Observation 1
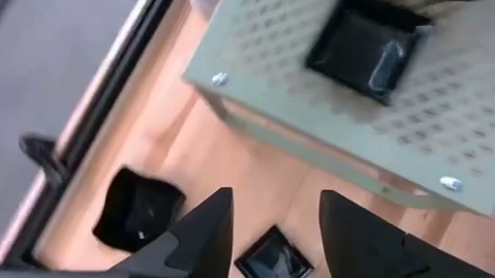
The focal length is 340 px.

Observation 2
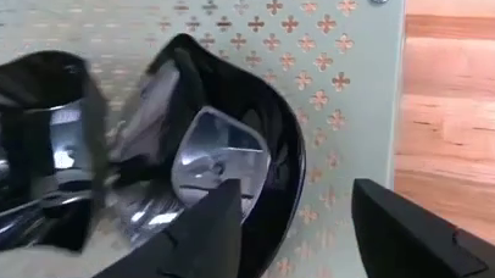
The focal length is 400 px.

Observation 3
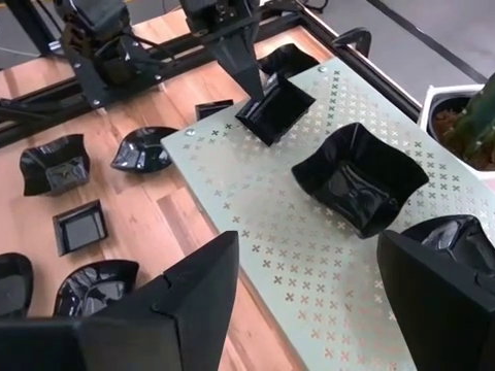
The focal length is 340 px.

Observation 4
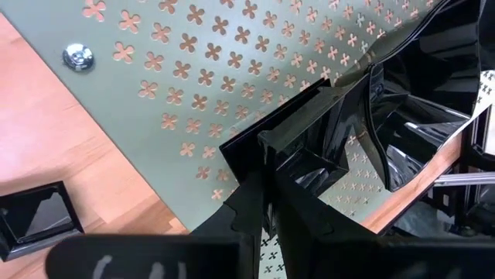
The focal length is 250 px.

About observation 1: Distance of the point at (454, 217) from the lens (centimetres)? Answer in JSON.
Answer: {"estimate_cm": 33.7}
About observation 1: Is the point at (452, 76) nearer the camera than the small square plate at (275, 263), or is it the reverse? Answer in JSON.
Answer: {"estimate": "point at (452, 76)"}
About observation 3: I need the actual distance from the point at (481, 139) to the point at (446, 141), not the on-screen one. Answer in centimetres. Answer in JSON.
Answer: {"estimate_cm": 3.7}
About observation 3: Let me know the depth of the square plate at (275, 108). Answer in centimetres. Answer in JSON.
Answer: {"estimate_cm": 33.3}
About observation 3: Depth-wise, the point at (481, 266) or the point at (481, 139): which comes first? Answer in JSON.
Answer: {"estimate": "point at (481, 266)"}
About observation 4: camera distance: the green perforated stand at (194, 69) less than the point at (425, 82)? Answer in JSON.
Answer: {"estimate": true}
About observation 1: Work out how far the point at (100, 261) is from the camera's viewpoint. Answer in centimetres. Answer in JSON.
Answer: {"estimate_cm": 38.3}
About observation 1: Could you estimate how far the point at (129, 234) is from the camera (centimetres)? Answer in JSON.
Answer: {"estimate_cm": 37.1}
